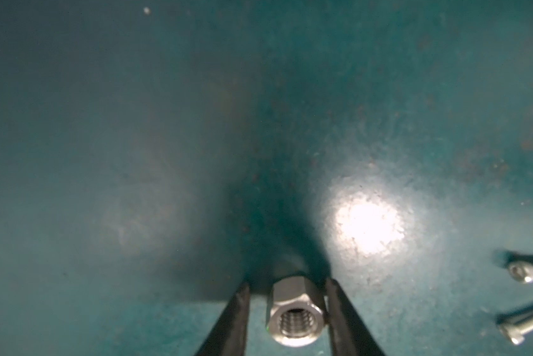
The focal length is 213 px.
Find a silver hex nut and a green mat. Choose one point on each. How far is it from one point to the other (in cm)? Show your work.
Silver hex nut: pixel (294, 314), depth ≈ 9.2 cm
Green mat: pixel (119, 123), depth ≈ 7.3 cm
Gap across the image ≈ 9.6 cm
Depth gap = 9.2 - 7.3 = 1.9 cm
Distance = √(gap across the image² + depth gap²) = √(9.6² + 1.9²) = 9.8 cm
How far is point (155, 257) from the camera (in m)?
0.089
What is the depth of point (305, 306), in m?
0.083
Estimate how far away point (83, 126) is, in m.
0.073
